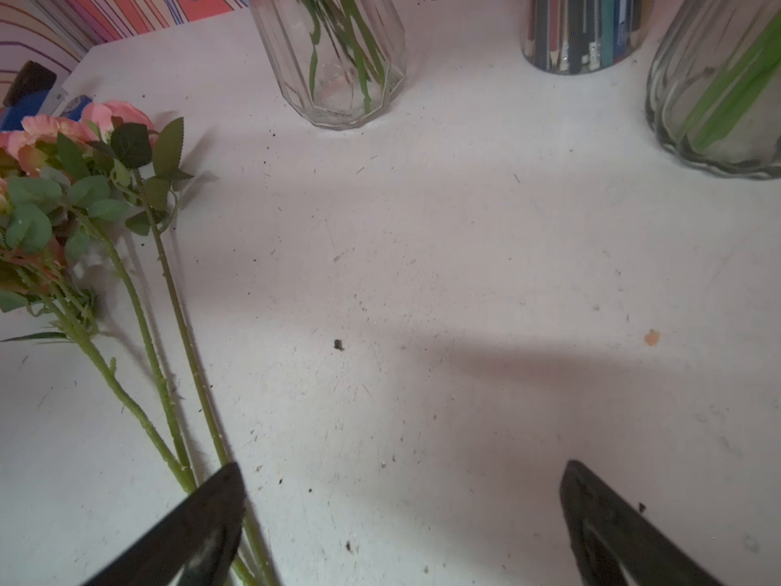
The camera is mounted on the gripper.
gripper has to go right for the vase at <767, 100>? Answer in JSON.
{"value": true}
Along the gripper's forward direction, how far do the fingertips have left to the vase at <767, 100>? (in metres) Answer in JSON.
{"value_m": 0.104}
